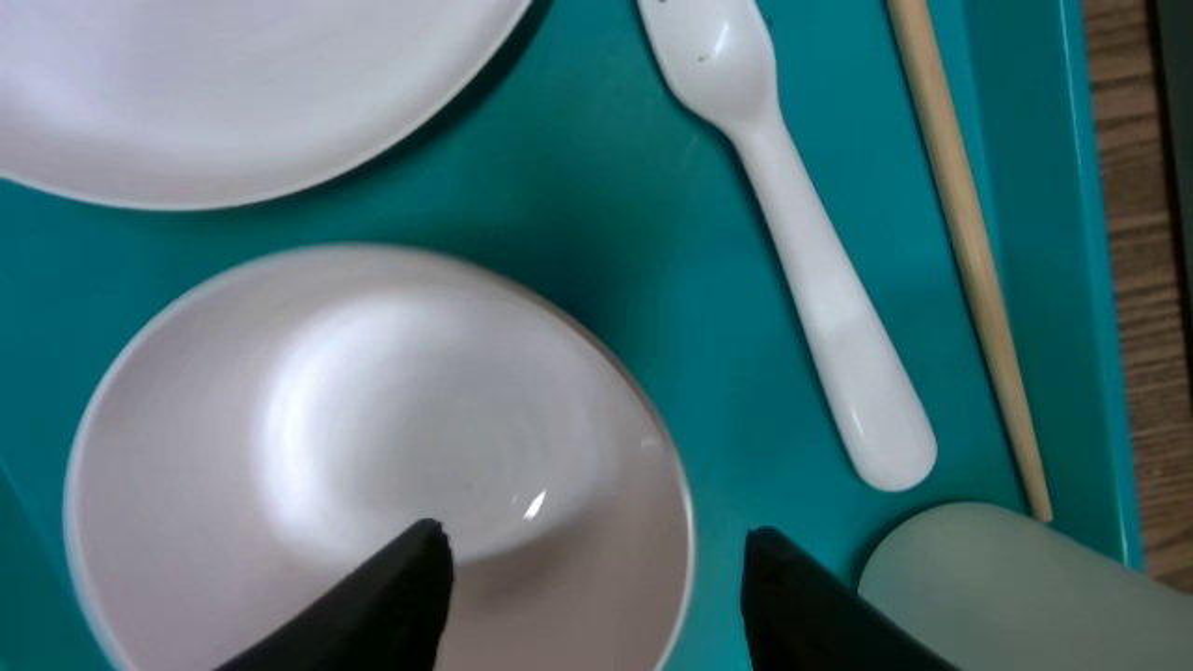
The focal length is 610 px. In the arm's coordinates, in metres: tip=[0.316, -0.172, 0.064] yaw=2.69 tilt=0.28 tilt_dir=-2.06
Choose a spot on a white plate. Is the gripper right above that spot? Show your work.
White plate: pixel (183, 103)
Going straight down, the gripper lands at: (592, 428)
Gap right in the image ≈ -0.097 m
Gap up in the image ≈ 0.079 m
Image right, in the arm's axes = (cos(yaw), sin(yaw)) = (cos(2.69), sin(2.69)) = (-0.900, 0.436)
Image up, in the arm's axes = (-sin(yaw), cos(yaw)) = (-0.436, -0.900)
Move = gap right · image right + gap up · image up = -0.097 · (-0.900, 0.436) + 0.079 · (-0.436, -0.900) = (0.053, -0.113) m
Target = tip + move = (0.316, -0.172) + (0.053, -0.113) = (0.369, -0.285) m
Length of the move = √(0.053² + (-0.113)²) = 0.125 m
Lined up (within 0.02 m)? 0.125 ≥ 0.02, so no
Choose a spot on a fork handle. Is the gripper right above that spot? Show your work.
Fork handle: pixel (884, 427)
Going straight down, the gripper lands at: (592, 428)
Gap right in the image ≈ 0.076 m
Gap up in the image ≈ 0.001 m
Image right, in the arm's axes = (cos(yaw), sin(yaw)) = (cos(2.69), sin(2.69)) = (-0.900, 0.436)
Image up, in the arm's axes = (-sin(yaw), cos(yaw)) = (-0.436, -0.900)
Move = gap right · image right + gap up · image up = 0.076 · (-0.900, 0.436) + 0.001 · (-0.436, -0.900) = (-0.069, 0.032) m
Target = tip + move = (0.316, -0.172) + (-0.069, 0.032) = (0.247, -0.140) m
Length of the move = √((-0.069)² + 0.032²) = 0.076 m
Lined up (within 0.02 m)? 0.076 ≥ 0.02, so no
